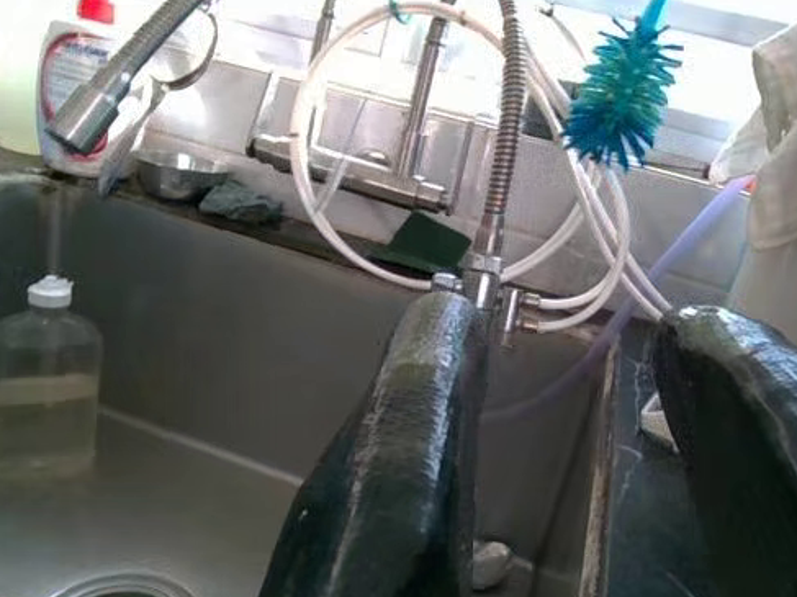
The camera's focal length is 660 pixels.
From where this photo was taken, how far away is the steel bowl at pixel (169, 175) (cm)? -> Approximately 58.2 cm.
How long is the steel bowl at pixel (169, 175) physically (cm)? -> Approximately 7.6 cm.
